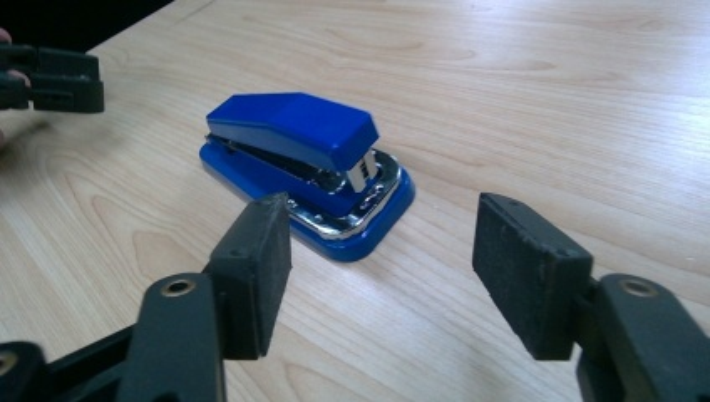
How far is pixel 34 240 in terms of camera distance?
22.3 cm

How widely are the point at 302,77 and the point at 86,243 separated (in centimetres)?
17.9

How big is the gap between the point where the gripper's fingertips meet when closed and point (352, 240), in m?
0.051

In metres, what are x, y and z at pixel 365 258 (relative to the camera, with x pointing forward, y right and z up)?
(0.164, 0.005, -0.026)

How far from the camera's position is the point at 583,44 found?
0.229 metres

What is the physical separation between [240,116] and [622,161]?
7.17 inches

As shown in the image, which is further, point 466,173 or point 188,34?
point 188,34

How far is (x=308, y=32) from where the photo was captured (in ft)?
1.067

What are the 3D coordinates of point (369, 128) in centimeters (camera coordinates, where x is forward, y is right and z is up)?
(13.9, 0.6, 2.8)

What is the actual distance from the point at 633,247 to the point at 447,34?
7.76 inches

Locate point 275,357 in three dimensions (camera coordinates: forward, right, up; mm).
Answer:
(144, -31, -62)

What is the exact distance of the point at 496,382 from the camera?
0.401ft

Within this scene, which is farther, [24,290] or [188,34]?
[188,34]

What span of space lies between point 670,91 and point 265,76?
26.1 cm

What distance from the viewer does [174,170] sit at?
238mm

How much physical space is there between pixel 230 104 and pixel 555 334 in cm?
18.4

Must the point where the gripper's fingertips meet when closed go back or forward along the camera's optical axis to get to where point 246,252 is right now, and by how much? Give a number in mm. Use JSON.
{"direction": "back", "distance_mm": 42}

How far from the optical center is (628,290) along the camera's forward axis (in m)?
0.065

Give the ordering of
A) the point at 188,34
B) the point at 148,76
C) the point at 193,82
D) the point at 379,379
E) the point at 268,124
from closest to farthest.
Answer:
the point at 379,379, the point at 268,124, the point at 193,82, the point at 148,76, the point at 188,34

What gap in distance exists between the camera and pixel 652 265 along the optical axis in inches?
5.33

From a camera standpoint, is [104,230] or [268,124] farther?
[104,230]

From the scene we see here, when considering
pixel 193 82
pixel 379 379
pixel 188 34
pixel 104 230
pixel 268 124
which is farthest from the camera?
pixel 188 34

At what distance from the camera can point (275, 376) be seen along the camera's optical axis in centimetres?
13.9

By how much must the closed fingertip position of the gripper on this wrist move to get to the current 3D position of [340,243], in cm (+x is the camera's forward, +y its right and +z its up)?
(4.9, -1.5, -1.3)

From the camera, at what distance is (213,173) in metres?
0.227

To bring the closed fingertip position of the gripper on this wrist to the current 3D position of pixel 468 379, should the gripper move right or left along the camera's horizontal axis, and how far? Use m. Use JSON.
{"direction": "right", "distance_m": 0.030}

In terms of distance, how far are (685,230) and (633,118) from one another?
0.225 feet
